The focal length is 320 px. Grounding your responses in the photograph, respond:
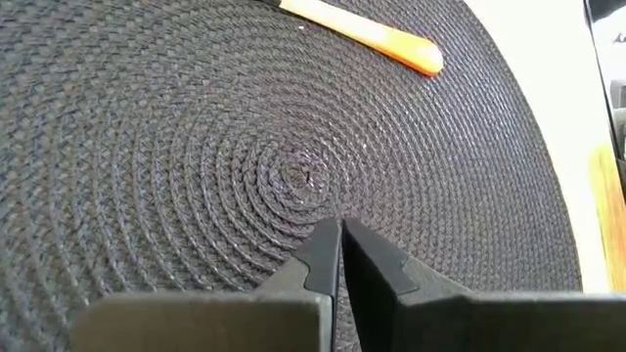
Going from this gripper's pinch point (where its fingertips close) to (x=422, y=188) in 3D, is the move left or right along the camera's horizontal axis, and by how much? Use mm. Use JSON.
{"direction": "right", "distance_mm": 48}

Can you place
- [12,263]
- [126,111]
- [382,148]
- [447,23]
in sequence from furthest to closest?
1. [447,23]
2. [382,148]
3. [126,111]
4. [12,263]

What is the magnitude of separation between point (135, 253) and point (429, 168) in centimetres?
15.0

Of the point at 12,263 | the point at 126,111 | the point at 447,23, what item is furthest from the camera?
the point at 447,23

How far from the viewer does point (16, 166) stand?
0.09 metres

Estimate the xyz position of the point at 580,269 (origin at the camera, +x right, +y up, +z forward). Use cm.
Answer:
(19.0, -6.5, 22.6)

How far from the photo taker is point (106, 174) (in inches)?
3.76

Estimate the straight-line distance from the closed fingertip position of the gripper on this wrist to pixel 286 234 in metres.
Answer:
0.02

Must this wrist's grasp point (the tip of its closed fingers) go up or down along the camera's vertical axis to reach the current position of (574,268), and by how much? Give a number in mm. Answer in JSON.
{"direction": "down", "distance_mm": 45}

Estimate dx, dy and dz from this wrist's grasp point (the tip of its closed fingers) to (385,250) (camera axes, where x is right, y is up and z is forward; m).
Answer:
(0.007, 0.001, -0.032)

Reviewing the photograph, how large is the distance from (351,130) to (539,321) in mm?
133

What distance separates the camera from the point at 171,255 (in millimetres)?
98

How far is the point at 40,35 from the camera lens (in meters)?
0.11

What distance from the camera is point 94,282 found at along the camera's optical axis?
0.288ft

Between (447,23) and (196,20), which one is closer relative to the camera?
(196,20)

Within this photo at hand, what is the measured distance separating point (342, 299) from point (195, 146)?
3.34 inches

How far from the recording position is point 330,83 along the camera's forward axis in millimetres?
163

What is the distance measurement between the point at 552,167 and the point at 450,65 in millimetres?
119

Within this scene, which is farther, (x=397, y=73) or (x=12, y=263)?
(x=397, y=73)

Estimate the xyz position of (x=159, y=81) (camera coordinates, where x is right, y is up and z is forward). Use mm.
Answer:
(-61, 38, 123)

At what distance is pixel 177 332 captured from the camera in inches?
1.36

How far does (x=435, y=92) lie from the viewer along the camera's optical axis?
0.664ft

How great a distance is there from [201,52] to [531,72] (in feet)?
0.92

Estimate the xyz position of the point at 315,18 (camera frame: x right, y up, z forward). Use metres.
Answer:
(0.000, 0.085, 0.166)

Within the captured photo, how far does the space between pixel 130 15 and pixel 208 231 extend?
0.09 meters

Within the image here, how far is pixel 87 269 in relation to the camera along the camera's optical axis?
3.42 inches

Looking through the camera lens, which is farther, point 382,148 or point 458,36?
point 458,36
